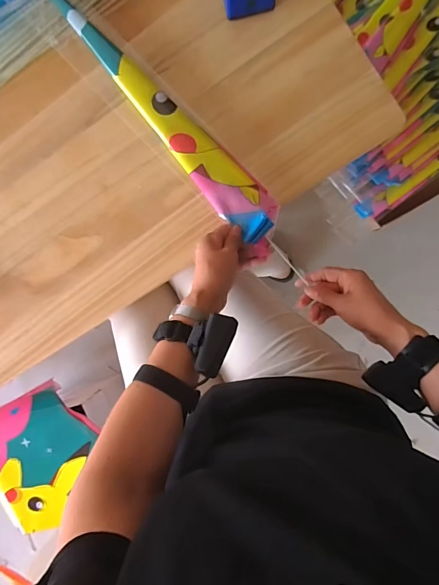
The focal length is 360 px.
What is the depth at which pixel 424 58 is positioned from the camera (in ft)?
2.834

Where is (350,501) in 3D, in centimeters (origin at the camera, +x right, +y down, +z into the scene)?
(7.8, 12.4, 21.3)

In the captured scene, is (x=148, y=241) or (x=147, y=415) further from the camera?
(x=148, y=241)

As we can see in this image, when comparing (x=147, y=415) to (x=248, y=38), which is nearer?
(x=147, y=415)

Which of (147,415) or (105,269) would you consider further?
(105,269)

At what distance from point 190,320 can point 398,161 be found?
0.774 m

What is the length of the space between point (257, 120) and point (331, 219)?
499 millimetres

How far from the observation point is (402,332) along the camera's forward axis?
426mm

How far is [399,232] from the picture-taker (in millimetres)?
991

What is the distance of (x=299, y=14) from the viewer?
1.764 feet

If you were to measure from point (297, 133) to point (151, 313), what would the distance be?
357 mm

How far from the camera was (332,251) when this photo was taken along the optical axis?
102.5 centimetres

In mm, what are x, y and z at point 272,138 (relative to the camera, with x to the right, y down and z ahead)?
(80, -231, 550)

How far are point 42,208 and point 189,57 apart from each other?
1.065 feet

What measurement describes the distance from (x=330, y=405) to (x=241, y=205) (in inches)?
11.62

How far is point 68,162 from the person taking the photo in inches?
22.75

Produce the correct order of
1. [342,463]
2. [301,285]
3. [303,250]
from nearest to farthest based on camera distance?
[342,463]
[301,285]
[303,250]

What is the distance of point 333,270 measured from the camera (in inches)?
19.69

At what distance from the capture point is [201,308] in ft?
1.438

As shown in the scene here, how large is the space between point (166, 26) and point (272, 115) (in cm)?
21.4

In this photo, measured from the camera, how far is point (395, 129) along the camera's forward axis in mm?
525

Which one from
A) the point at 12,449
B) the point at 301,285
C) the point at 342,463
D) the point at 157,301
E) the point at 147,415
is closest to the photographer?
the point at 342,463

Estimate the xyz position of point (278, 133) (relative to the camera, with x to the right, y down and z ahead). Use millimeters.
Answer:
(89, -238, 549)
